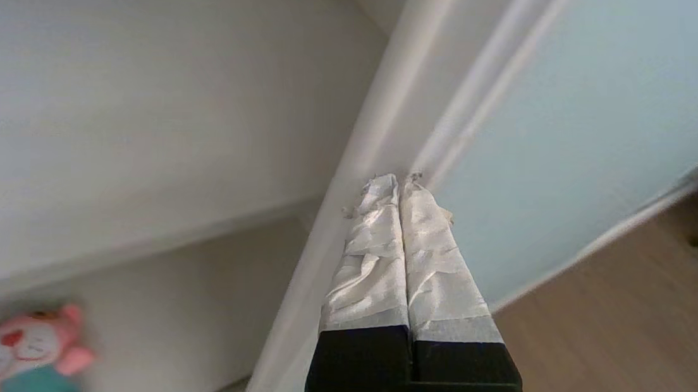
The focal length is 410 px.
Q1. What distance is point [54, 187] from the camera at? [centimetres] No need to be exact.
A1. ~28 cm

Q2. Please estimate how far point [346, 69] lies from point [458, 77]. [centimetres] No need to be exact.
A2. ~39 cm

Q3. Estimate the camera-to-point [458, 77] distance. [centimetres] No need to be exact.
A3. ~13 cm

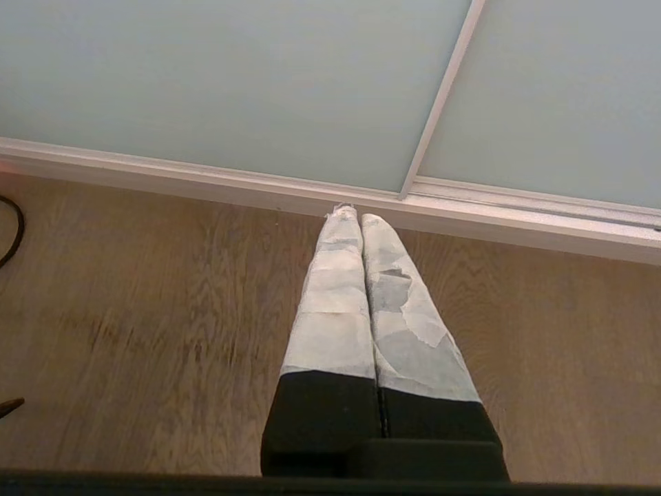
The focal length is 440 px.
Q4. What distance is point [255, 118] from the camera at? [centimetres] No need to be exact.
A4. ~65 cm

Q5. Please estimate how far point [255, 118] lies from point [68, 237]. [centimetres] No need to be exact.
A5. ~42 cm

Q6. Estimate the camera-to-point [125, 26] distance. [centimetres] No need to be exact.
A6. ~53 cm

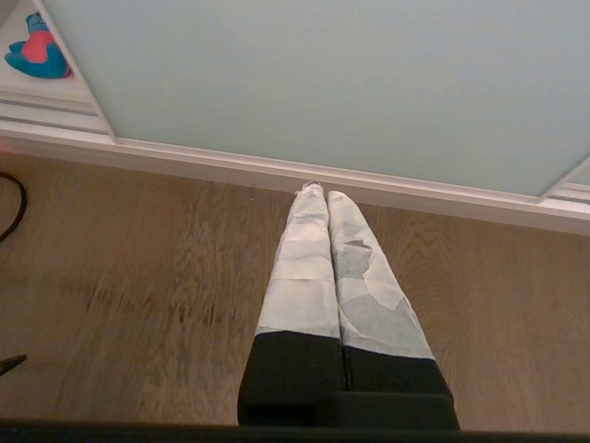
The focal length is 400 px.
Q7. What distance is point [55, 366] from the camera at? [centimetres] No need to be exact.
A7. ~66 cm

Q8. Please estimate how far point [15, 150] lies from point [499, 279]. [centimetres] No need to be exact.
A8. ~104 cm

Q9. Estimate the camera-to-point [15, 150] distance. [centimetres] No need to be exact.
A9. ~83 cm

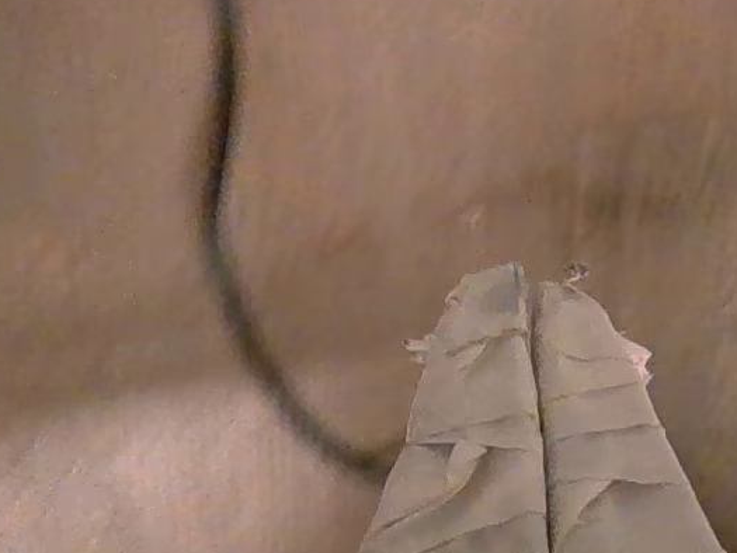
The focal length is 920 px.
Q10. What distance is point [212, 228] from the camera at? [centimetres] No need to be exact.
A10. ~47 cm

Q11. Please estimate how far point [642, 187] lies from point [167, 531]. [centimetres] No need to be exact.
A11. ~35 cm

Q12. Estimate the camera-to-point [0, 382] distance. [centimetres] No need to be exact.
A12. ~45 cm

